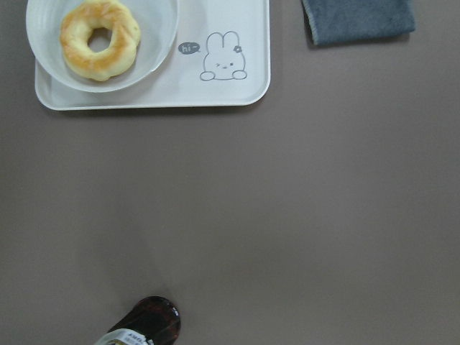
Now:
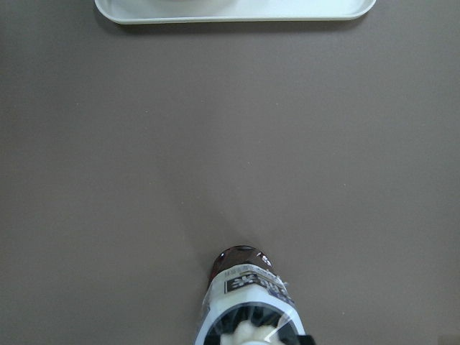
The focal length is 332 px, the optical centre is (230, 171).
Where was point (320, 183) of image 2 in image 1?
[220, 244]
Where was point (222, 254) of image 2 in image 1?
[139, 303]
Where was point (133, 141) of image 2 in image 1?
[70, 208]
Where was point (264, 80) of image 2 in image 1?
[174, 156]
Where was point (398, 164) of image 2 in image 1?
[285, 228]
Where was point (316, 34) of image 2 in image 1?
[218, 116]
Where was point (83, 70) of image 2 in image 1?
[30, 149]
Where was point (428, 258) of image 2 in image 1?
[309, 307]
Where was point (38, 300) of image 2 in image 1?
out of view
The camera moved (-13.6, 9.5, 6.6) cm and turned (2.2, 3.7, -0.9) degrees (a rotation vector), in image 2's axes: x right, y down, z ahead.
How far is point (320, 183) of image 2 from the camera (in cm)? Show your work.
Same point in image 1: (220, 244)
Lens distortion: small
With the camera's turn undone = (220, 244) rotated by (-2.2, -3.7, 0.9) degrees = (197, 257)
Parallax in x = 197 - 320 = -123 px
Pixels from centre = 197 - 230 = -33 px
Depth = (focal length * move right - pixels from centre * move ahead) / parallax = (332 * (-13.6) - (-33) * 6.6) / (-123) = (-4515.2 - (-217.8)) / (-123) = -4297.4 / (-123) = 34.9 cm
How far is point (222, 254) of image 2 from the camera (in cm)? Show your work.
Same point in image 1: (139, 303)
Lens distortion: small
With the camera's turn undone = (139, 303) rotated by (-2.2, -3.7, 0.9) degrees = (112, 319)
Parallax in x = 112 - 222 = -110 px
Pixels from centre = 112 - 230 = -118 px
Depth = (focal length * move right - pixels from centre * move ahead) / parallax = (332 * (-13.6) - (-118) * 6.6) / (-110) = (-4515.2 - (-778.8)) / (-110) = -3736.4 / (-110) = 34.0 cm
